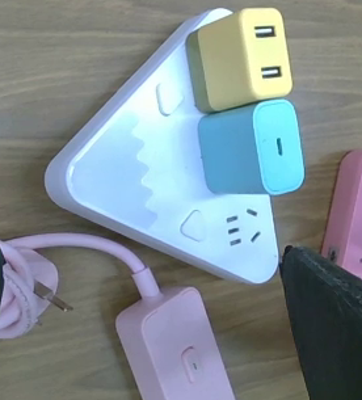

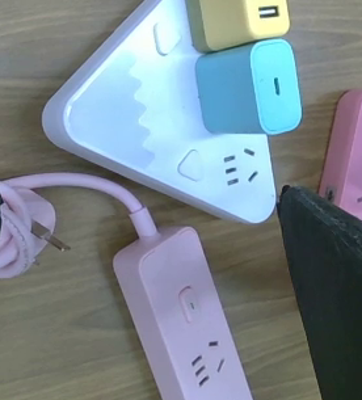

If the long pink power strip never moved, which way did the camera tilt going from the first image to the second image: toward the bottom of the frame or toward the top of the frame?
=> toward the bottom of the frame
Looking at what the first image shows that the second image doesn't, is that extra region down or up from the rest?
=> up
